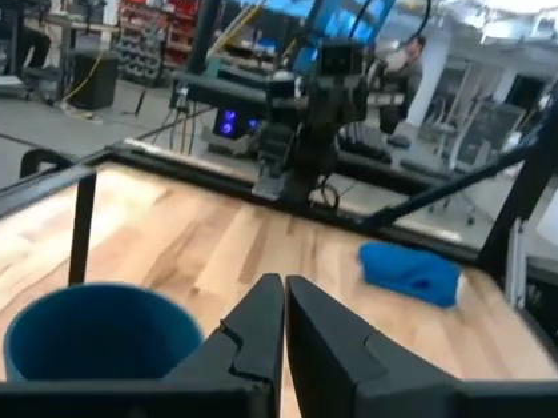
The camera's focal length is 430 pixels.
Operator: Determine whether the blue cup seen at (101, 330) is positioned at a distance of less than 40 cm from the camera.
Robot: yep
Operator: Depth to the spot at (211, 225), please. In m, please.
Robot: 0.629
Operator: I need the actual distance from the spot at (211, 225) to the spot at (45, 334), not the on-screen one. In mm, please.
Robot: 444
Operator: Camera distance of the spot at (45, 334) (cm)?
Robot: 18.7
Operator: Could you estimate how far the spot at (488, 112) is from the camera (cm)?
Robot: 378.4
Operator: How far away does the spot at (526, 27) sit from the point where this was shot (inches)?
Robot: 152.3
